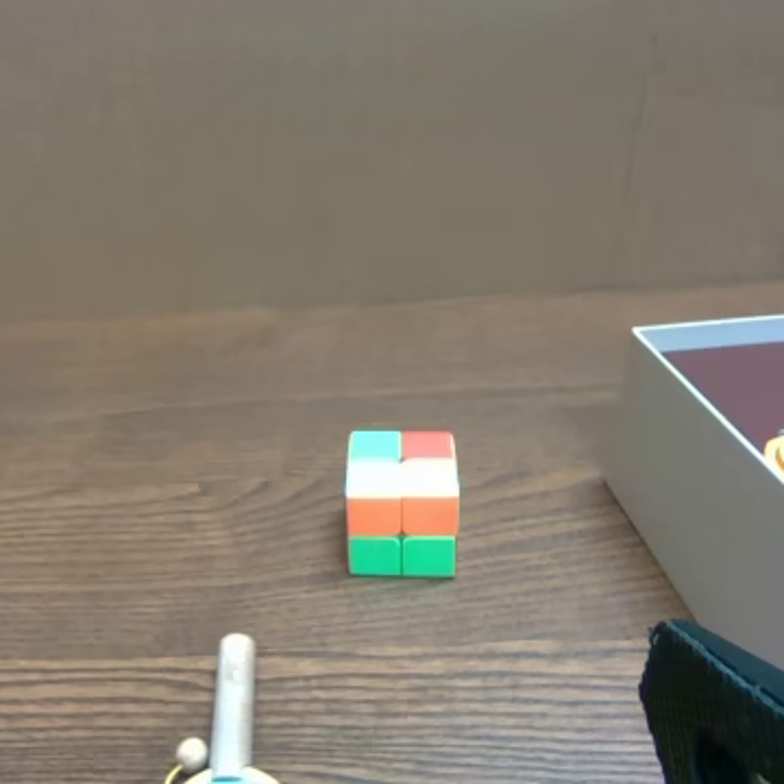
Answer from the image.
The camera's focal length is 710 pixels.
How far should the hand move laterally to line up with the colour cube? 1.7 inches right
How far forward along the gripper's axis does the colour cube sit relative to the gripper's fingertips? Approximately 8.0 inches
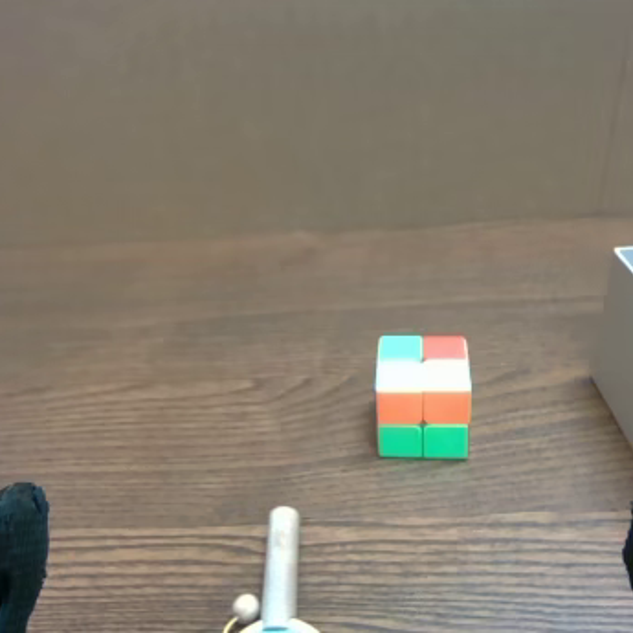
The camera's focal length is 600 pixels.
How far should the hand move laterally to line up with the colour cube? 1.7 inches right
How far forward along the gripper's axis does the colour cube sit relative to the gripper's fingertips? Approximately 8.0 inches
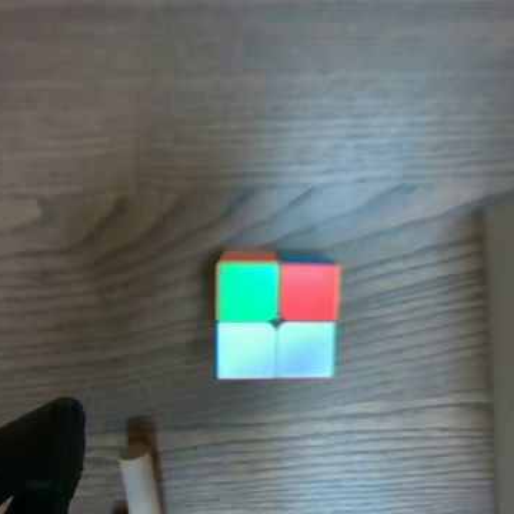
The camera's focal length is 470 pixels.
How far should the hand move laterally to line up with the colour cube? 0.6 inches left
How far forward along the gripper's axis does the colour cube sit relative to the gripper's fingertips? Approximately 3.8 inches
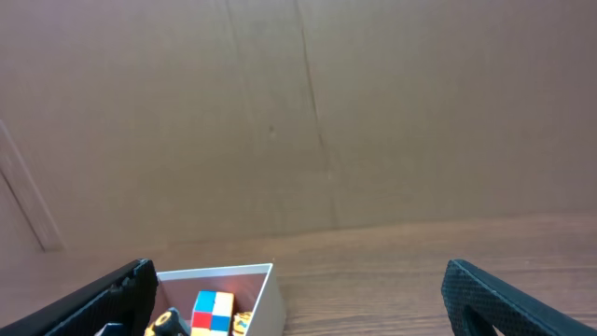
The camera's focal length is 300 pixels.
How far should the hand move laterally to line up with the colour cube? 4.6 inches left
How far forward along the gripper's axis does the colour cube sit relative to the gripper's fingertips? Approximately 8.8 inches
